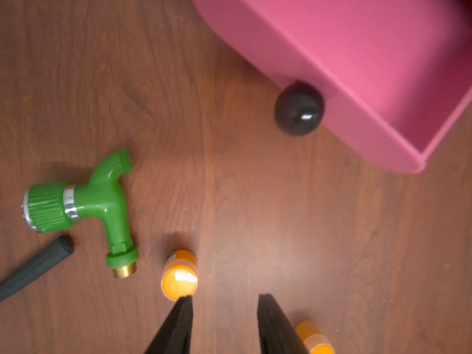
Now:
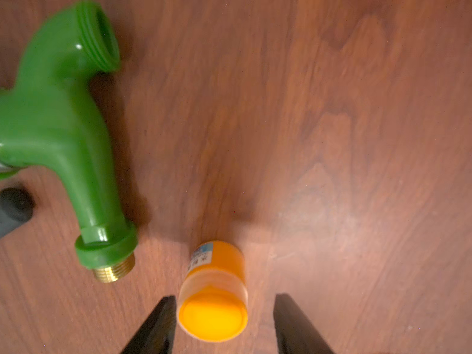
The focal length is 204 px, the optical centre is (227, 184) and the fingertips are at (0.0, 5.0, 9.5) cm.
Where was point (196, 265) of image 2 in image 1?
[169, 260]
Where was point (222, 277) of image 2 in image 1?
[184, 262]
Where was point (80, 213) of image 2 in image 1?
[111, 238]
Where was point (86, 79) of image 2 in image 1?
[119, 176]
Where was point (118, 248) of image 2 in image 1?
[131, 254]
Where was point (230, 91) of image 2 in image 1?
[181, 173]
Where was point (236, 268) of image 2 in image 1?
[191, 259]
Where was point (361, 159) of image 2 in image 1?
[244, 196]
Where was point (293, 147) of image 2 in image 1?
[213, 194]
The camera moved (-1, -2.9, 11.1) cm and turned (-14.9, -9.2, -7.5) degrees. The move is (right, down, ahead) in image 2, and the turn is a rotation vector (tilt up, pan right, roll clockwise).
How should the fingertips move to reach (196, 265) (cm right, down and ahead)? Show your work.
Same point in image 1: (169, 260)
Lens distortion: small
With the camera's turn undone = (169, 260) rotated by (14.9, 9.2, 7.5) degrees = (200, 197)
Shift in y = 197 - 265 = -68 px
Pixels from centre = 197 - 184 = 13 px
Depth = (focal length * move down - pixels from centre * move ahead) / shift = (204 * (-2.9) - 13 * 11.1) / (-68) = (-591.6 - 144.3) / (-68) = -735.9 / (-68) = 10.8 cm
Right of the camera: about -1.6 cm
Down from the camera: about 4.0 cm
From the fingertips = (right, down, depth) - fingertips = (-1.6, 4.0, 10.8) - (0.0, 5.0, 9.5) = (-1.6, -1.0, 1.3) cm
Between the fingers? no
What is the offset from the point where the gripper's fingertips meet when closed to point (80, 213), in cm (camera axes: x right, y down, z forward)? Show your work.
Same point in image 1: (111, 238)
Lens distortion: small
With the camera's turn undone = (111, 238) rotated by (14.9, 9.2, 7.5) degrees = (151, 170)
Shift in x = 151 - 80 = 71 px
Pixels from centre = 151 - 227 = -76 px
Depth = (focal length * move right - pixels from centre * move ahead) / shift = (204 * (-1) - (-76) * 11.1) / 71 = (-204 - (-843.6)) / 71 = 639.6 / 71 = 9.0 cm
Right of the camera = (x - centre x) * depth / focal length = (80 - 227) * 9.0 / 204 = -6.5 cm
Down from the camera = (y - centre y) * depth / focal length = (213 - 184) * 9.0 / 204 = 1.3 cm
From the fingertips = (right, down, depth) - fingertips = (-6.5, 1.3, 9.0) - (0.0, 5.0, 9.5) = (-6.5, -3.7, -0.5) cm
Between the fingers? no
